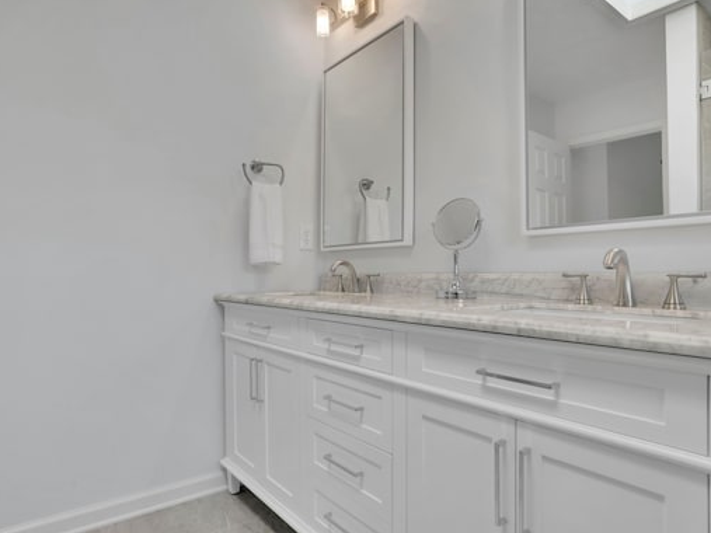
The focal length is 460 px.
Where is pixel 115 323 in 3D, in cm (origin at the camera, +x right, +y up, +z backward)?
(-96, -23, -185)

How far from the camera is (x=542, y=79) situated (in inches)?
58.3

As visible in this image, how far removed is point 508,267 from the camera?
156 cm

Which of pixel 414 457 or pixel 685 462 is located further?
pixel 414 457

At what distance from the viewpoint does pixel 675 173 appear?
1176mm

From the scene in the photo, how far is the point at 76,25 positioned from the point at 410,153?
139 cm

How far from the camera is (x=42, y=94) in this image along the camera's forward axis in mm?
1715

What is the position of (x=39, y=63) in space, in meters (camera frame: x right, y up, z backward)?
(-1.17, 0.75, -1.71)

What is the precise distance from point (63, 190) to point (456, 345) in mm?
1594

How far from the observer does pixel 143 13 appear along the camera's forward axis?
1934mm

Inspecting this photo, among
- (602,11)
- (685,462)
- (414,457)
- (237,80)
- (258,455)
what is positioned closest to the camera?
(685,462)

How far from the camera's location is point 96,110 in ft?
5.95

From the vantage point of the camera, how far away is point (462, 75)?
1.75 metres

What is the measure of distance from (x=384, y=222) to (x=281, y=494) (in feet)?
3.79

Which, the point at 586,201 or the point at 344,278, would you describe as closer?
the point at 586,201

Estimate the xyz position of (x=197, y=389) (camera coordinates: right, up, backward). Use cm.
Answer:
(-70, -55, -203)

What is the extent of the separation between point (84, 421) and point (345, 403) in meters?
1.15

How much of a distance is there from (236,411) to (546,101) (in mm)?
1664

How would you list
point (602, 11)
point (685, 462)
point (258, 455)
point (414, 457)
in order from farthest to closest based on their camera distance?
point (258, 455) > point (602, 11) > point (414, 457) > point (685, 462)

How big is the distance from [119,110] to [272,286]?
993mm

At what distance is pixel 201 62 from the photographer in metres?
2.07

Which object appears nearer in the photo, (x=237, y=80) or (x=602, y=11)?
(x=602, y=11)

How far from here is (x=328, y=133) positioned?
2.36 metres
